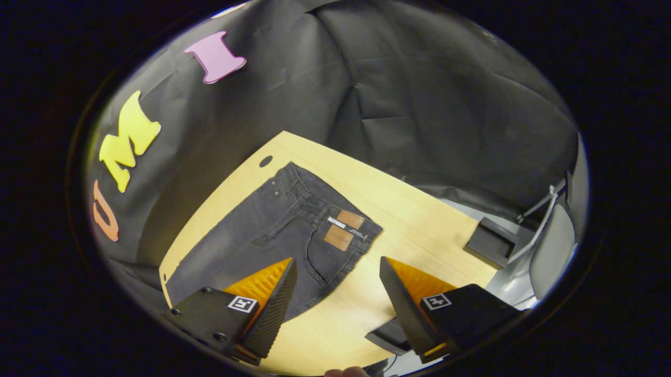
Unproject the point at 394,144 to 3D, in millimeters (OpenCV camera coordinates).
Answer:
(320, -300, 865)

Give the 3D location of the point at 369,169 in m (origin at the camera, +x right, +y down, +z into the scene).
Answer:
(0.064, -0.050, 0.319)

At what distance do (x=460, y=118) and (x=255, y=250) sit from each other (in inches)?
34.40

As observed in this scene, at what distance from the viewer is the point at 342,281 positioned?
0.204 metres

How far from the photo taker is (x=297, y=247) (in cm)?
25.4

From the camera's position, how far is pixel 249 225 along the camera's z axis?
33.4cm

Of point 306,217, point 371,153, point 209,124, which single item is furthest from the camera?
point 371,153

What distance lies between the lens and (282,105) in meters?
0.551

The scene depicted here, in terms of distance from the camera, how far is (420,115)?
0.640 m

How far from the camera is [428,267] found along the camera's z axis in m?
0.175

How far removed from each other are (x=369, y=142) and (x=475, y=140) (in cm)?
57.6

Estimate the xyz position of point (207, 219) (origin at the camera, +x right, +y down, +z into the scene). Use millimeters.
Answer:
(-435, 103, 448)

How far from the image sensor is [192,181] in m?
0.461

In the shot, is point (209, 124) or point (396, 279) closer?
point (396, 279)

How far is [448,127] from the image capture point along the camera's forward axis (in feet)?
1.959

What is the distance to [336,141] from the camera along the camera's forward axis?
770 mm

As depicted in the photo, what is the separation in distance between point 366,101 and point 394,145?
319mm

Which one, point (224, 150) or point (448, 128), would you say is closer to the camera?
point (224, 150)

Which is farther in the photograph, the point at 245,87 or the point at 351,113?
the point at 351,113

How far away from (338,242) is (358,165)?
0.183 metres

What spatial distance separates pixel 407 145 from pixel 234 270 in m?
0.953

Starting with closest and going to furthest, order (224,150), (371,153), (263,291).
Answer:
(263,291) < (224,150) < (371,153)

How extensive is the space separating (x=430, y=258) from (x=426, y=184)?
3.118ft
